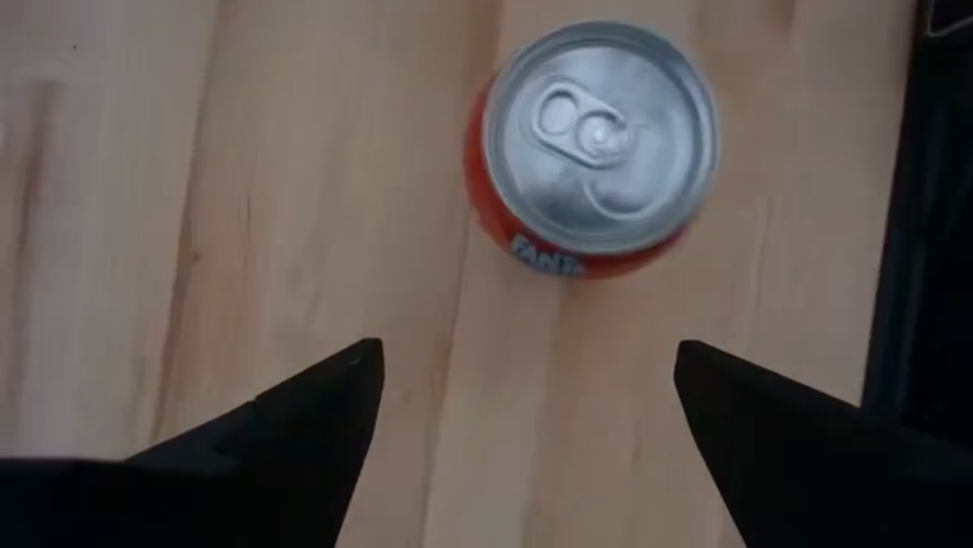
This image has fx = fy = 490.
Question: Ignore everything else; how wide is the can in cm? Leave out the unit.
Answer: 6.3

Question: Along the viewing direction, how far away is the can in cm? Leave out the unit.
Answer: 11.6

